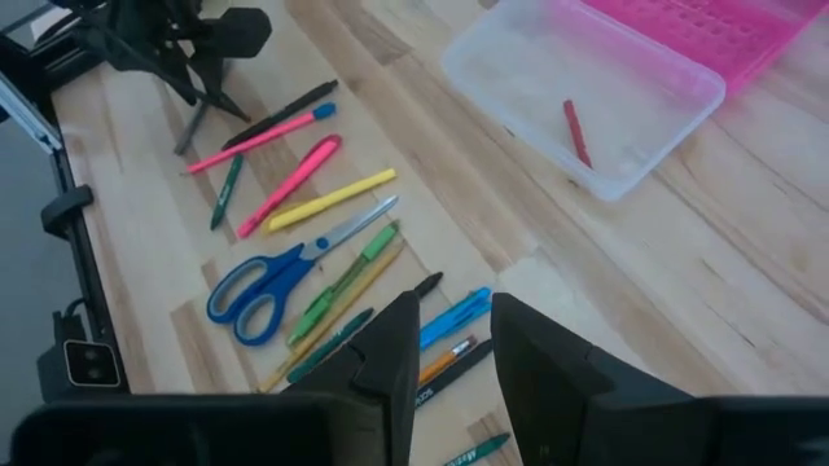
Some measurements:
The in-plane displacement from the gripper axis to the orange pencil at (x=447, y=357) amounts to 1.4 cm to the right and 14.5 cm down.
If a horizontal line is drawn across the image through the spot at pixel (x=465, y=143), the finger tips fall below it.
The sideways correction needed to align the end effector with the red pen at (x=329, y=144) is 9.6 cm to the left.
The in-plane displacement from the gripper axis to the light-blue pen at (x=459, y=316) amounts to 2.3 cm to the right and 11.8 cm down.
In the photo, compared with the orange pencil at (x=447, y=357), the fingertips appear higher.
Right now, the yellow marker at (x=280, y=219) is 32.0 cm from the gripper tips.
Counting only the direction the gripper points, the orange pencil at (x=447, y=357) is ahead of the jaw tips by 17.4 cm.
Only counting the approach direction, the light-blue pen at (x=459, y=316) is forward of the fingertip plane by 19.0 cm.
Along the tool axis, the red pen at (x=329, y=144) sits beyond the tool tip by 32.9 cm.
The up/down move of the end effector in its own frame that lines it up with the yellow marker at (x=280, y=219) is 6.8 cm down.
